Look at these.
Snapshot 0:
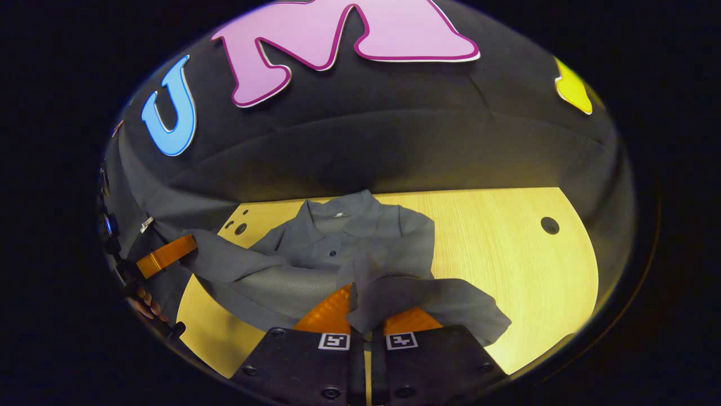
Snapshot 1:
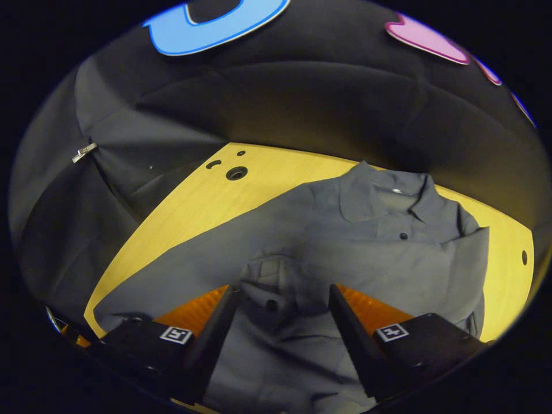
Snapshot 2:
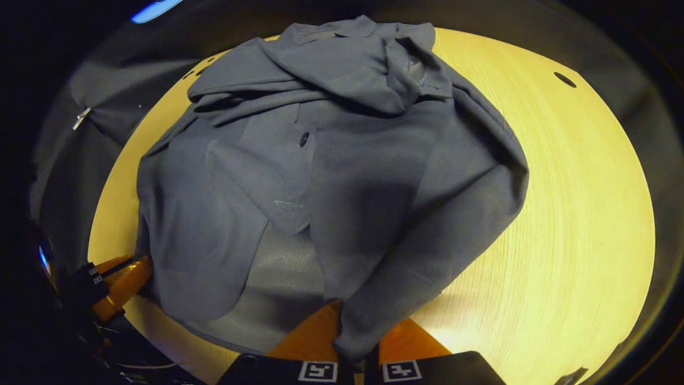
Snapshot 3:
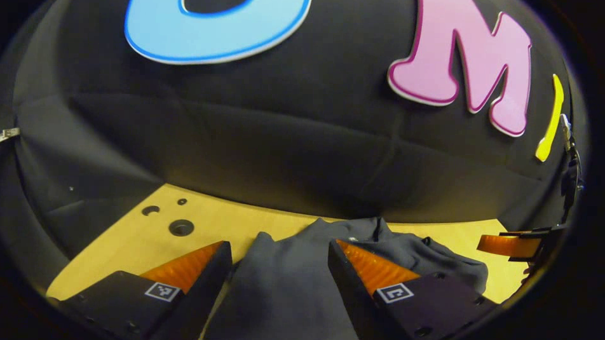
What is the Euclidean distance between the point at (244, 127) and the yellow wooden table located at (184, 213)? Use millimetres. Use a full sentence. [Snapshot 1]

The distance from the point at (244, 127) to the yellow wooden table located at (184, 213) is 281 mm.

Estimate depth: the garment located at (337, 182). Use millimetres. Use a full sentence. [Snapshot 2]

The z-distance from the camera to the garment located at (337, 182) is 161 mm.

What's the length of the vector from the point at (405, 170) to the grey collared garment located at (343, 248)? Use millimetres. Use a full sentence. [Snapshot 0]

The direct distance between the point at (405, 170) and the grey collared garment located at (343, 248) works out to 214 mm.

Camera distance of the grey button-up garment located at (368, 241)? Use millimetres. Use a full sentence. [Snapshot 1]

The range from the camera to the grey button-up garment located at (368, 241) is 252 mm.

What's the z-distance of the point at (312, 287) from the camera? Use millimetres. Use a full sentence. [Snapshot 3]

Judging by eye, the point at (312, 287) is 277 mm from the camera.

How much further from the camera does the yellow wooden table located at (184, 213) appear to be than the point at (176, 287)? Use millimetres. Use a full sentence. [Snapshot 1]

The depth of the yellow wooden table located at (184, 213) minus the depth of the point at (176, 287) comes out to 119 mm.

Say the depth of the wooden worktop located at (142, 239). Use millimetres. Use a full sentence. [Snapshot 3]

The distance between the camera and the wooden worktop located at (142, 239) comes out to 285 mm.

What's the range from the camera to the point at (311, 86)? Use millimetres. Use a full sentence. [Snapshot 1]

The camera sees the point at (311, 86) at a depth of 239 mm.

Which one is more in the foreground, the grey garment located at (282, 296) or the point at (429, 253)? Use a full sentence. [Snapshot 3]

In the comparison between the grey garment located at (282, 296) and the point at (429, 253), the closer to the camera is the grey garment located at (282, 296).

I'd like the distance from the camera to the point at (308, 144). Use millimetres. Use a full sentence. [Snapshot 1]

The depth at the point at (308, 144) is 406 mm.

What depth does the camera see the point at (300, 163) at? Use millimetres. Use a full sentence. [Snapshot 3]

Seen from the camera, the point at (300, 163) lies at a depth of 334 mm.

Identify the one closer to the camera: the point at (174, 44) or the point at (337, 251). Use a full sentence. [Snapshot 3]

Comparing how far the point at (174, 44) and the point at (337, 251) are from the camera, the nearer is the point at (337, 251).

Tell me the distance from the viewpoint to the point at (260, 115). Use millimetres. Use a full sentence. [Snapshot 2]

The distance between the lens and the point at (260, 115) is 231 mm.

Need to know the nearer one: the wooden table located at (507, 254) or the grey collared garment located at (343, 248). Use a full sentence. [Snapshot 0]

Depth-wise, of the wooden table located at (507, 254) and the grey collared garment located at (343, 248), the nearer is the wooden table.

